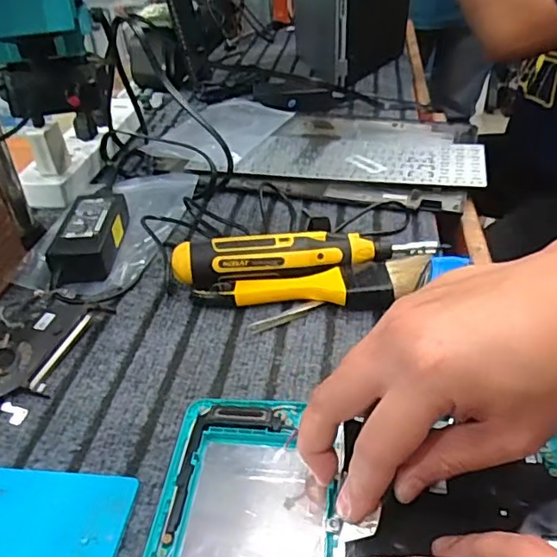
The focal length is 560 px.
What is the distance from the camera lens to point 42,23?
0.340m

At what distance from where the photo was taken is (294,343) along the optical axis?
40.2cm

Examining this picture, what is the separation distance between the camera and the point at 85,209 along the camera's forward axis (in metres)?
0.523

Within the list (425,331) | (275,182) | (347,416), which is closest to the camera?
(425,331)

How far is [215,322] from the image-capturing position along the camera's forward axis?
42.6cm

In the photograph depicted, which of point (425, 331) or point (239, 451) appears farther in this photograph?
point (239, 451)

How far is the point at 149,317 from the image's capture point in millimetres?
434

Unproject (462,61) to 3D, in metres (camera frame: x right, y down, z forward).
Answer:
(0.499, -0.586, 1.538)

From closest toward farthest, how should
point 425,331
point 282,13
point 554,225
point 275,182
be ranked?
point 425,331 < point 275,182 < point 554,225 < point 282,13

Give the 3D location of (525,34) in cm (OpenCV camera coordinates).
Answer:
(33.2, -32.8, 76.4)

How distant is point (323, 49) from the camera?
1052 millimetres

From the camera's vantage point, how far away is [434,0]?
1358 mm

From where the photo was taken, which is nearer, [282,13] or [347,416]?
[347,416]

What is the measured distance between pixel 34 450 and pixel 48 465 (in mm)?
17

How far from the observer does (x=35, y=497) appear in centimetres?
30.3

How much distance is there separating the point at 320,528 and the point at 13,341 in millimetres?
259

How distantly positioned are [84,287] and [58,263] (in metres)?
0.029

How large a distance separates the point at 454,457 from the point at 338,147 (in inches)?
18.34

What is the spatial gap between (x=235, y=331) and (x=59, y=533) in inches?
7.09

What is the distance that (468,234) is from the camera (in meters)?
0.517

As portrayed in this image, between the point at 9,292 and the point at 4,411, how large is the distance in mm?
137

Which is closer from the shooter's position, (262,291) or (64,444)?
(64,444)

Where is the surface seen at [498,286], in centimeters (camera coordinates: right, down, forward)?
(10.5, 0.4, 26.6)
